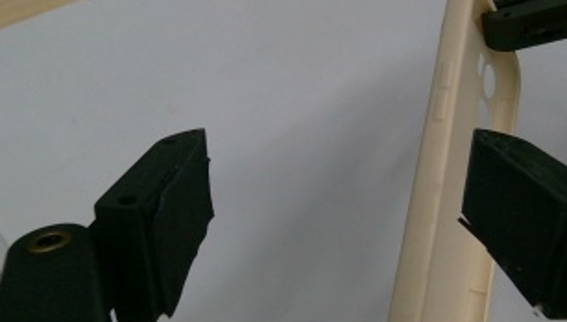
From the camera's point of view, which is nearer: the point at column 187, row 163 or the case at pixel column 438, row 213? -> The point at column 187, row 163 is closest.
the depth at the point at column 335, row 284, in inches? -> Close to 9.5 in.
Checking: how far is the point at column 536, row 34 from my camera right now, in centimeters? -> Close to 17.8 cm.
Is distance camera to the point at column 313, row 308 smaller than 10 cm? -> Nope.
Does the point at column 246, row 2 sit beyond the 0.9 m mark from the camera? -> Nope.
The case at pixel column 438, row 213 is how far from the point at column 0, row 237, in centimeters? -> About 23.3 cm apart.
